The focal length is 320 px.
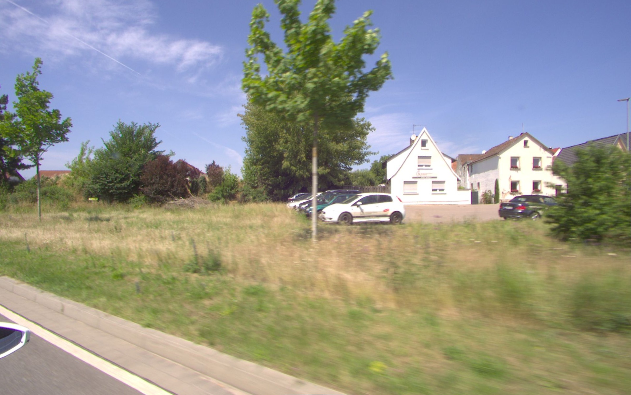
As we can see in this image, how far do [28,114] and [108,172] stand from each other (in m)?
17.4

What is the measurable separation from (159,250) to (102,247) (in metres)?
2.46

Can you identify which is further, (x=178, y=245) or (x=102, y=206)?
(x=102, y=206)

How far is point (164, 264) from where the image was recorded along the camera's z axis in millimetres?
6467

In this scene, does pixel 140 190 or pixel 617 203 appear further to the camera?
pixel 140 190

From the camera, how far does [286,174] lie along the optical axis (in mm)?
33673

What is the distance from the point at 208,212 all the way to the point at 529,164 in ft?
123

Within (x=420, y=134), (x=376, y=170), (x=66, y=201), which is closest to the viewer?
(x=66, y=201)

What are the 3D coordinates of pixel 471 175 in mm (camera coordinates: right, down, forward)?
(23871, -4130, 49403)

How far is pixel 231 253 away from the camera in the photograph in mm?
6021

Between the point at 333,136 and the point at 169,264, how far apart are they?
4363 millimetres

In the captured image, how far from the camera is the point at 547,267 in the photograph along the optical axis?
411 centimetres

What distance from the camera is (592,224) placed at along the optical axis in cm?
717

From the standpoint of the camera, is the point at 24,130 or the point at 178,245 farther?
the point at 24,130

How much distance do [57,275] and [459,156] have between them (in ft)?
194

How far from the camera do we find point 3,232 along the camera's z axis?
1161cm

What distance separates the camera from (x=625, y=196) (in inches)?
301

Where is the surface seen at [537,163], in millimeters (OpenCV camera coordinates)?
(28768, -4926, 41795)

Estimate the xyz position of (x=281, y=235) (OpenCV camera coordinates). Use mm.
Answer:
(-820, 726, 7747)

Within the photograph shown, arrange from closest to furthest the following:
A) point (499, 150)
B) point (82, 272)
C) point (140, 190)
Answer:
point (82, 272)
point (140, 190)
point (499, 150)

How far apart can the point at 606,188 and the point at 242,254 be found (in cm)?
808

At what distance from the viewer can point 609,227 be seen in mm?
6877

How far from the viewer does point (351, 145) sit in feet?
102
